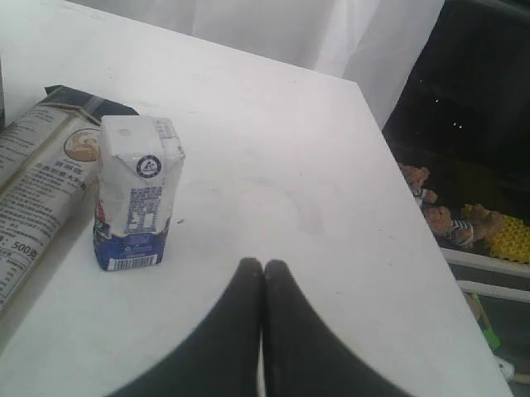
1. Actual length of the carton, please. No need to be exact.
Approx. 11 centimeters
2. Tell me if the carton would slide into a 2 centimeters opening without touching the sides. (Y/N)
N
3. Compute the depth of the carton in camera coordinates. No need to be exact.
Approx. 25 centimeters
